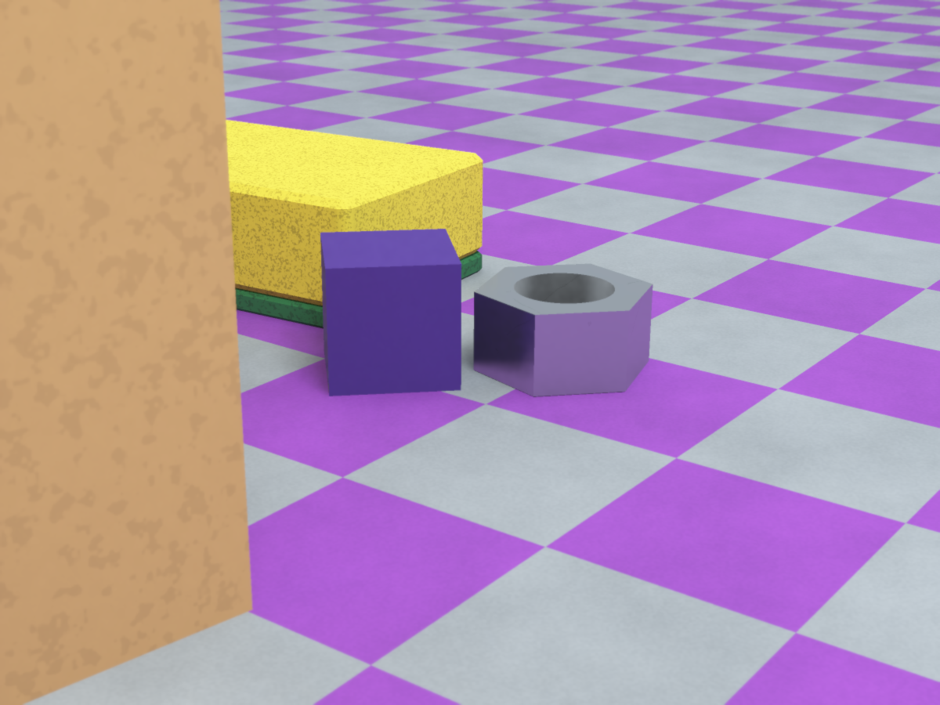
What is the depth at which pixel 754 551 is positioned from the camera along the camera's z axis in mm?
262

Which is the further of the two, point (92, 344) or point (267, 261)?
point (267, 261)

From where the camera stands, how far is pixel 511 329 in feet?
1.093

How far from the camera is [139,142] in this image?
0.204 meters

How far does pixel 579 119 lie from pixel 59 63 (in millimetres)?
479

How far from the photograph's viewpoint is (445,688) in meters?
0.219

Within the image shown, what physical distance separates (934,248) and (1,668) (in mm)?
336

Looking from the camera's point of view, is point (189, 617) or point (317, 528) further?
point (317, 528)

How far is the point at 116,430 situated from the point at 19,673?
1.54 inches

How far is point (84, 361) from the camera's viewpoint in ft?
0.678

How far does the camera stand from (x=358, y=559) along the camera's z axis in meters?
0.258

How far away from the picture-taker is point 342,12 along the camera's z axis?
1037 mm

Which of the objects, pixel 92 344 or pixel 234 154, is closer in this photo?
pixel 92 344

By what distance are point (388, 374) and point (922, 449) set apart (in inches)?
4.74

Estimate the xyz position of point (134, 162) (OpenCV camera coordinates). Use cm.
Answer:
(-4.8, -2.7, 20.4)

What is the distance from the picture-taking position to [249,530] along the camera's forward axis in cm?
26.8

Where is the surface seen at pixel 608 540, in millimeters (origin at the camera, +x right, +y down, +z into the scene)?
(26, 35, 266)
